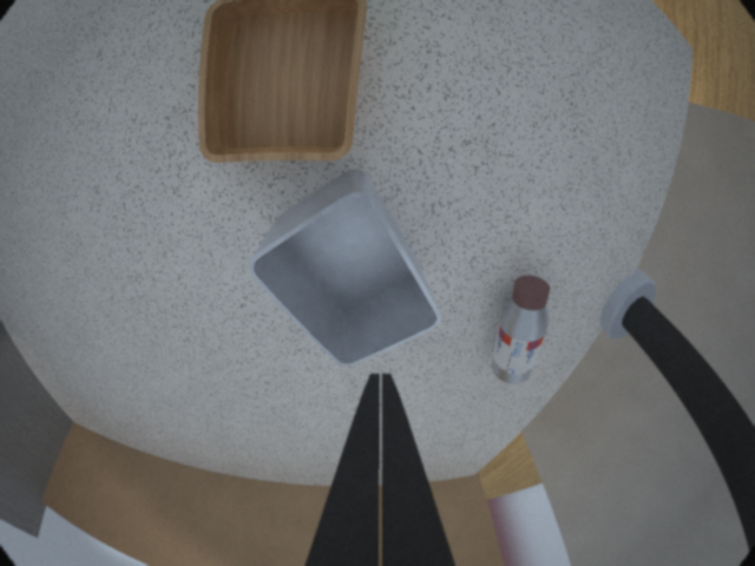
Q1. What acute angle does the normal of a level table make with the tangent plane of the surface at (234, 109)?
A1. 90 deg

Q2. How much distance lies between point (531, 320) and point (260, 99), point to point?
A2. 0.240 m

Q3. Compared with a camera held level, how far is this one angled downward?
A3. 57 deg

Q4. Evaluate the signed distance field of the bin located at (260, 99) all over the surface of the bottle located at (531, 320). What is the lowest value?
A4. 0.155 m

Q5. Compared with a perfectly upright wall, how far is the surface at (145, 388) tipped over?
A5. 90 deg

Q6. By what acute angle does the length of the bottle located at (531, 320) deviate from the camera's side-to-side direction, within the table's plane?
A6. 82 deg

